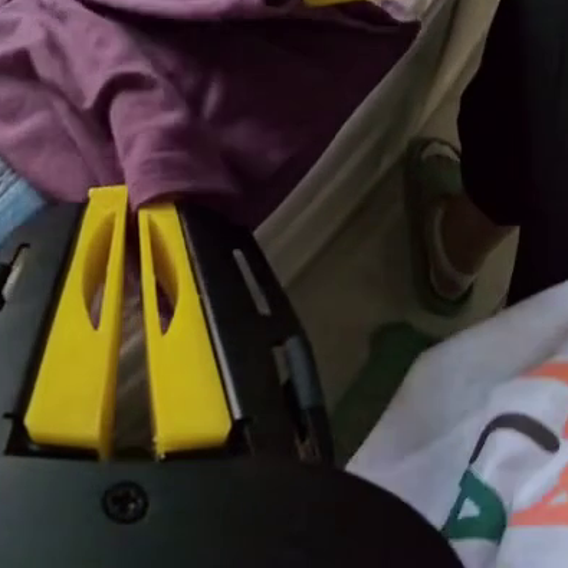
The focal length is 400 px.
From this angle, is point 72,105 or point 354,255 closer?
point 72,105

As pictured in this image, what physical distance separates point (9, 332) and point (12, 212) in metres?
0.18

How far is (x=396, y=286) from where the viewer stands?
0.66 meters

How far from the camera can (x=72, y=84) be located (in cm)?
19.7

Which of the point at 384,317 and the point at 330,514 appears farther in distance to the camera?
the point at 384,317

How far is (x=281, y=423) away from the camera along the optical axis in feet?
0.24

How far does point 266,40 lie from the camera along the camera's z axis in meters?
0.21

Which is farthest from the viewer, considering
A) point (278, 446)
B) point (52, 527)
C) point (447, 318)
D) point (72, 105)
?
point (447, 318)

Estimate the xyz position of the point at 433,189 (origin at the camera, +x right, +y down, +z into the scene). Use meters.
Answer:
(0.241, -0.135, 0.626)

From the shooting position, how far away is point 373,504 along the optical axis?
0.06 m

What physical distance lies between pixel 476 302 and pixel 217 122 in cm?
54.5

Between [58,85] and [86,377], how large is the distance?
0.717 ft

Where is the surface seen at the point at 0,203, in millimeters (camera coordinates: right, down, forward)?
(-172, -45, 202)

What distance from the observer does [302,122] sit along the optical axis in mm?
217

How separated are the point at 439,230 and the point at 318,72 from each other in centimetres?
40.8

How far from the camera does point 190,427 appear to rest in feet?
0.23

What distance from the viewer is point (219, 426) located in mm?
71

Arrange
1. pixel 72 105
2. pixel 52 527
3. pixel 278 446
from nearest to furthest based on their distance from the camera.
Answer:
1. pixel 52 527
2. pixel 278 446
3. pixel 72 105

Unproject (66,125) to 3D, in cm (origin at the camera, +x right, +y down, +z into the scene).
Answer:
(-12.5, -9.2, 20.0)

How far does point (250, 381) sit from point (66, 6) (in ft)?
0.97

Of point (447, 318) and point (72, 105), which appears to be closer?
point (72, 105)

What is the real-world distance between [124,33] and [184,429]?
238 millimetres

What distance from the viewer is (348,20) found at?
208mm
